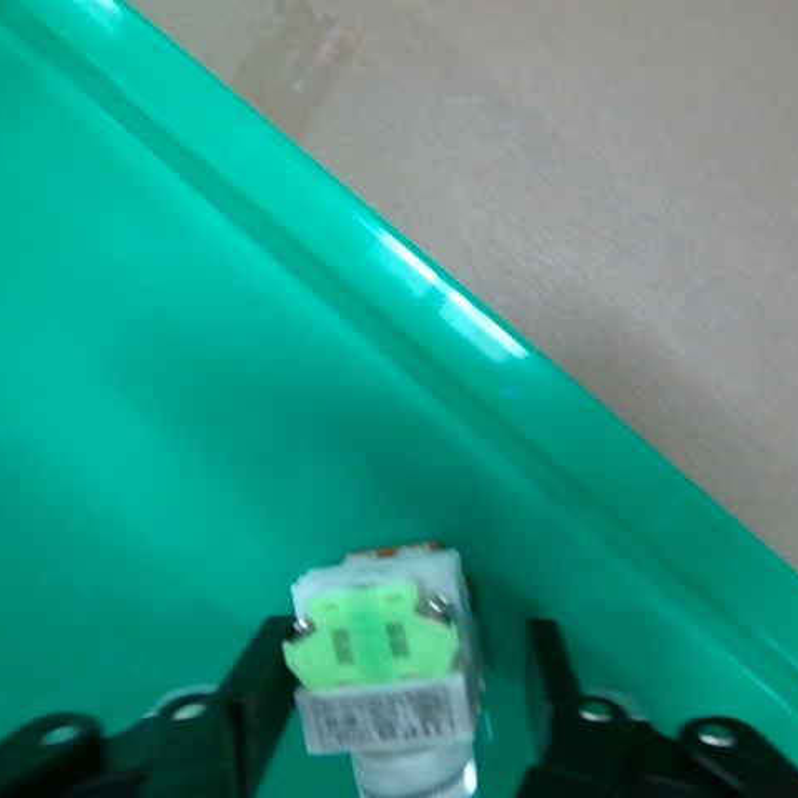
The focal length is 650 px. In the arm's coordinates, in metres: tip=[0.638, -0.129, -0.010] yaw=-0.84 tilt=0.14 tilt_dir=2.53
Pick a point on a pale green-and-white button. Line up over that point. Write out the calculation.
Pale green-and-white button: at (378, 654)
Where the gripper would land: (410, 649)
Offset right in the picture ~ 0.002 m
Offset up in the picture ~ 0.017 m
Picture right, in the arm's axes = (cos(yaw), sin(yaw)) = (cos(-0.84), sin(-0.84)) = (0.667, -0.745)
Picture up, in the arm's axes = (-sin(yaw), cos(yaw)) = (0.745, 0.667)
Move = offset right * picture right + offset up * picture up = 0.002 * (0.667, -0.745) + 0.017 * (0.745, 0.667) = (0.014, 0.010) m
New position = tip + move = (0.638, -0.129) + (0.014, 0.010) = (0.652, -0.119) m
Length of the move = sqrt(0.014**2 + 0.010**2) = 0.017 m
Lined up before moving (within 0.02 m)? 0.017 < 0.02, so yes
